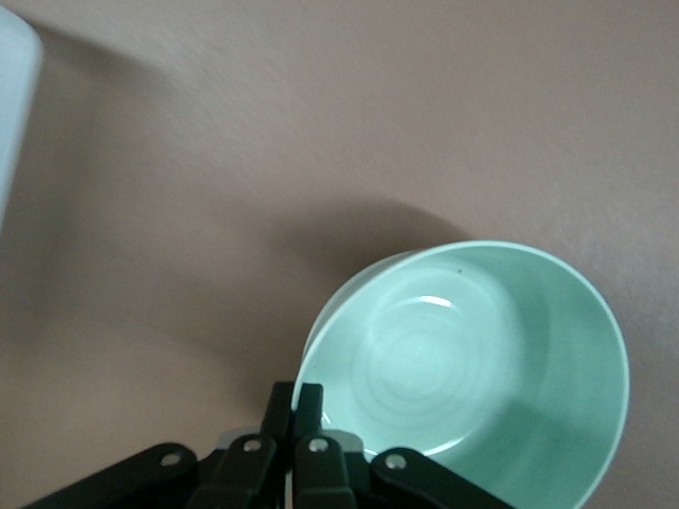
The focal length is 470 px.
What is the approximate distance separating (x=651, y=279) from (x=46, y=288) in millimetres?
260

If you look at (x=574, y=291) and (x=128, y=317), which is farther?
(x=128, y=317)

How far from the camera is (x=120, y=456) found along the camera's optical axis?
0.216 meters

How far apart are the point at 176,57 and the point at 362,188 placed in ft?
0.302

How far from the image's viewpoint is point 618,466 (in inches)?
8.21

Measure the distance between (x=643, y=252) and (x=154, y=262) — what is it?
8.04 inches

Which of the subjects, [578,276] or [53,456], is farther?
[53,456]

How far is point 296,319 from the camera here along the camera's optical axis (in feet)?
0.662

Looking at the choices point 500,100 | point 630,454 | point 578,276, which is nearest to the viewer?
point 578,276

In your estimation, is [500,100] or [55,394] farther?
[55,394]

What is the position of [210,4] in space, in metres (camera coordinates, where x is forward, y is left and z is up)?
(0.181, 0.051, 0.099)

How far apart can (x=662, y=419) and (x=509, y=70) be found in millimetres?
162

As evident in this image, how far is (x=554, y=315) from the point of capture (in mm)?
177

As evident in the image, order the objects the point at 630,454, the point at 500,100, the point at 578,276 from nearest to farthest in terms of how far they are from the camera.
the point at 578,276
the point at 500,100
the point at 630,454

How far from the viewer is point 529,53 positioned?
0.594ft

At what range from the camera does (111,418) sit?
0.698 ft

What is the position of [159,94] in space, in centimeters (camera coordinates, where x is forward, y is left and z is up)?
(18.8, 7.4, 6.6)

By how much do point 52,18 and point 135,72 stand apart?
40 millimetres

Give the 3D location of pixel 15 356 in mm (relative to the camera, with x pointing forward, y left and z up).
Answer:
(209, 150, -47)

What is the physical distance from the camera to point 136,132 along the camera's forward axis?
191 millimetres

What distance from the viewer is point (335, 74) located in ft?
0.605

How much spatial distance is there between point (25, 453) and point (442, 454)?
195 millimetres

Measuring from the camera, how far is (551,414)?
18.2 cm
